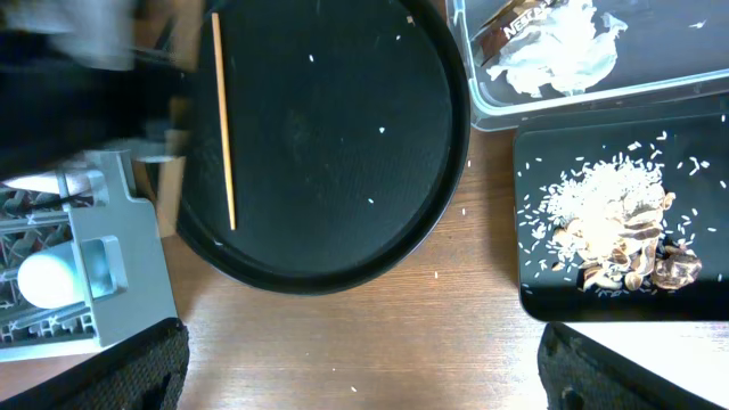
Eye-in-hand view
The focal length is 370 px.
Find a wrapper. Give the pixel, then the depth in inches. (508, 27), 12.7 inches
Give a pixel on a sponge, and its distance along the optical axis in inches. The camera can't see the sponge from here.
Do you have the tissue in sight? yes
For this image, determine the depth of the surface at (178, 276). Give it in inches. 18.0 inches
